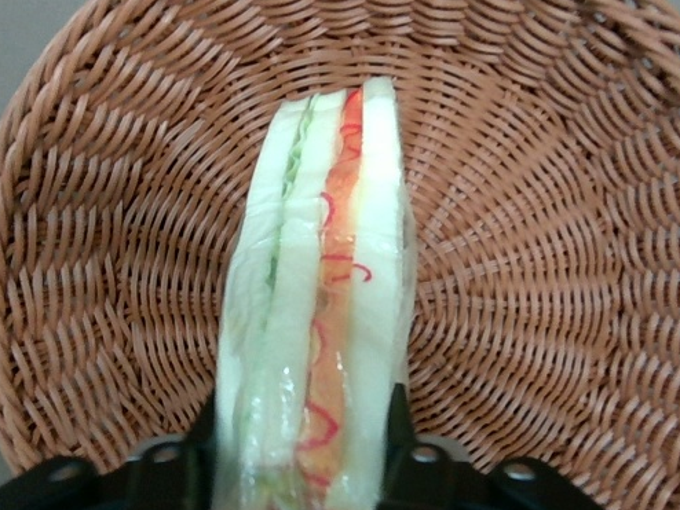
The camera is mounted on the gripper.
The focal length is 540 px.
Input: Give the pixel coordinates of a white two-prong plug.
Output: Not in view.
Input: The point at x=314, y=502 and the point at x=281, y=73: which one is nearer to the camera?
Output: point at x=314, y=502
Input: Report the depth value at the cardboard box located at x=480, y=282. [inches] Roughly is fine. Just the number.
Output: Not in frame.
Input: For the log: distance between the sandwich located at x=322, y=315 and the point at x=416, y=134? [inches] Roughly is fine. Just the number.
Output: 4
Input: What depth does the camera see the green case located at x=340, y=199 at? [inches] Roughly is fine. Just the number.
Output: Not in the image.
